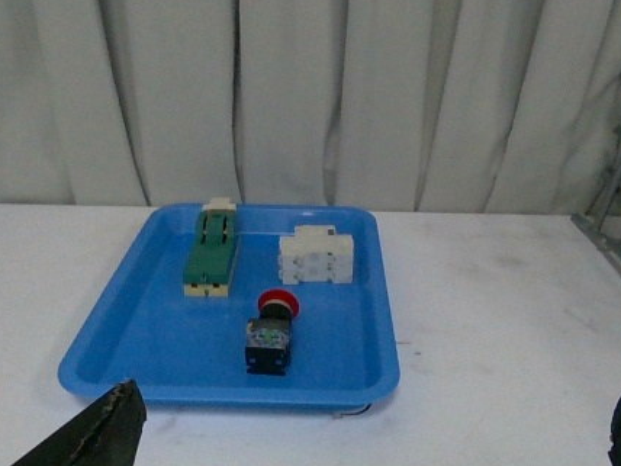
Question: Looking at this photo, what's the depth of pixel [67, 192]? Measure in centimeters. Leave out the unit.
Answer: 73.9

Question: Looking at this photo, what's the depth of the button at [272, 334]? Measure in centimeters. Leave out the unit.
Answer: 47.4

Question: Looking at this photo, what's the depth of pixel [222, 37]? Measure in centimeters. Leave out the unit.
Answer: 62.7

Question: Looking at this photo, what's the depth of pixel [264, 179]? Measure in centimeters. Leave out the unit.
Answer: 71.7

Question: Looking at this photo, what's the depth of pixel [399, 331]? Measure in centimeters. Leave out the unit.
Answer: 53.0

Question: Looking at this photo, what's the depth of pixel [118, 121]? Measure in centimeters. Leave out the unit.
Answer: 67.8

